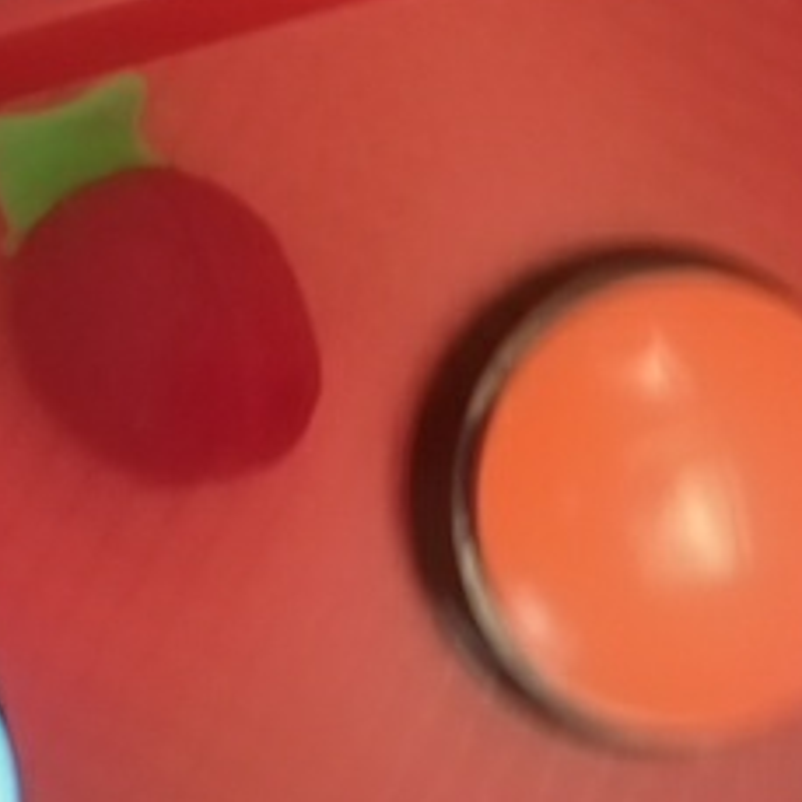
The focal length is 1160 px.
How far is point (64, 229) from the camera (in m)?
0.18
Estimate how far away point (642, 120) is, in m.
0.22
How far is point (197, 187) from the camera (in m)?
0.18
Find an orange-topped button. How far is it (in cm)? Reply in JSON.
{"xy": [681, 492], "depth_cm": 17.8}
